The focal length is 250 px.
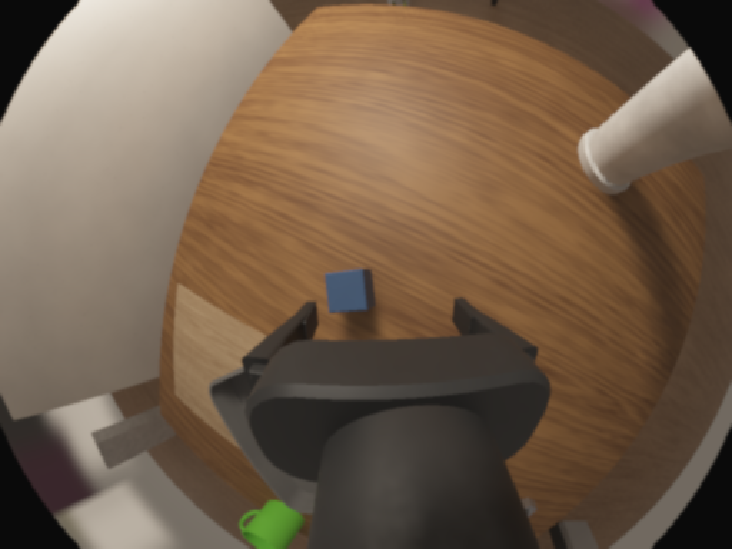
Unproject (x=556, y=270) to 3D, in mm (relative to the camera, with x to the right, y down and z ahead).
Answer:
(218, -4, 222)

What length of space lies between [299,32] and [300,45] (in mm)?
59

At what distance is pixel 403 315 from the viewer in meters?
0.268

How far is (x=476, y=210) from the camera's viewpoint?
24.7 centimetres

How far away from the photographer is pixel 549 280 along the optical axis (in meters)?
0.225

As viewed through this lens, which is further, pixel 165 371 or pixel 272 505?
pixel 165 371

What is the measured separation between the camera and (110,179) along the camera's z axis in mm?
259

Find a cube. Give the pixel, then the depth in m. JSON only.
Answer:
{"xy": [350, 290], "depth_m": 0.240}

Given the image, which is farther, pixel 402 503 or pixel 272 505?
pixel 272 505

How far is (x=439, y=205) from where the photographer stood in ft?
0.843

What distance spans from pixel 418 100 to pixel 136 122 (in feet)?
1.663

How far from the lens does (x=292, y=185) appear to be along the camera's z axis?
0.996ft

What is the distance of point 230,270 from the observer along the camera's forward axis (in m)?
0.331

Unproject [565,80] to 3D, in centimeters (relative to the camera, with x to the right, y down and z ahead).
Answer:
(30.3, -29.5, 19.9)

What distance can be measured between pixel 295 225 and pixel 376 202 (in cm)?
10.8

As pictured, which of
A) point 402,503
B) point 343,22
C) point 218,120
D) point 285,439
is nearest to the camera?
point 402,503

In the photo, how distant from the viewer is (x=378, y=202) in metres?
0.275

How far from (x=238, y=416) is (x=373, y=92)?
525mm

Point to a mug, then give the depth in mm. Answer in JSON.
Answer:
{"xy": [272, 526], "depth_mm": 256}
